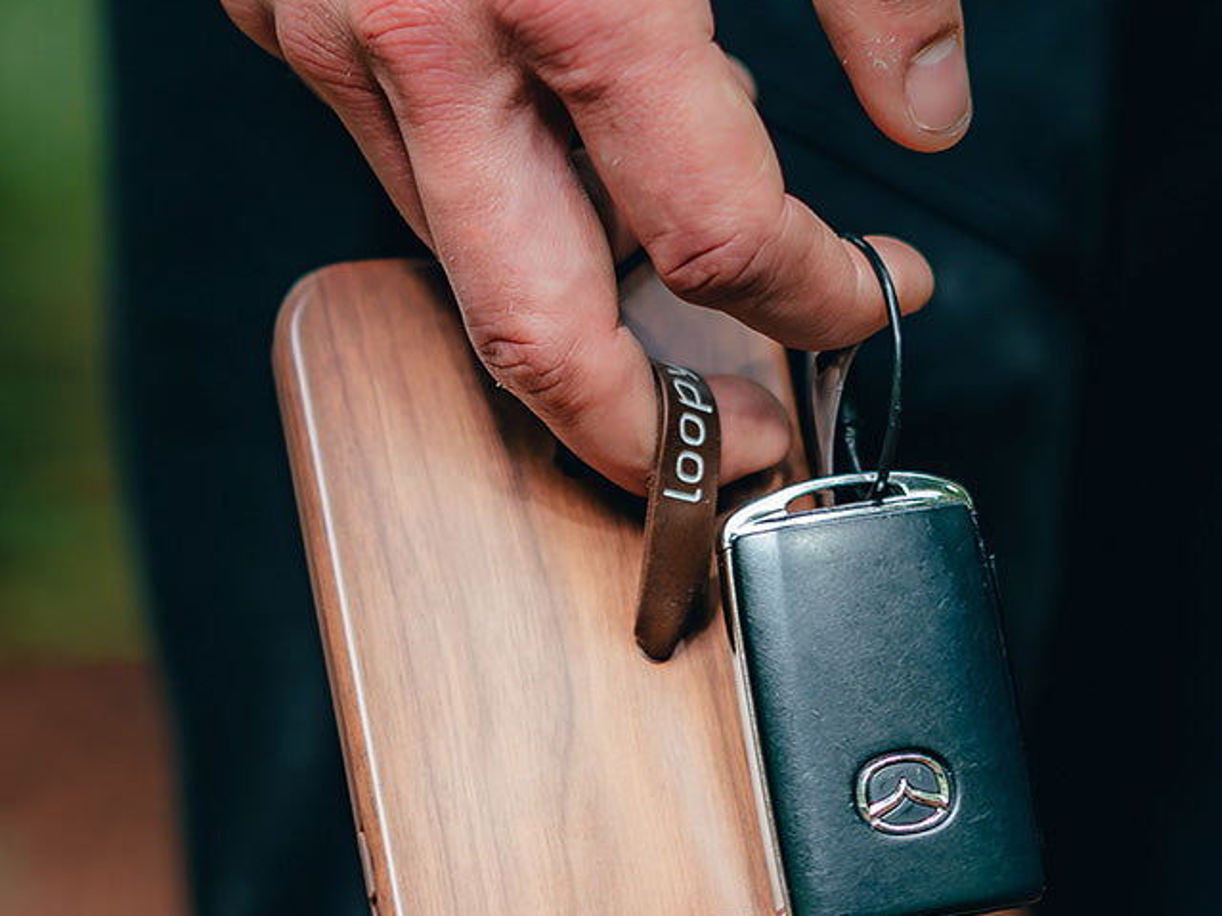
the car key fob z-depth (inches): 12.7
dist the car key fob located at (880, 702) to the wooden phone case located at (536, 783) (inches): 2.2
the key ring tip-to-tip length (inches): 1.7
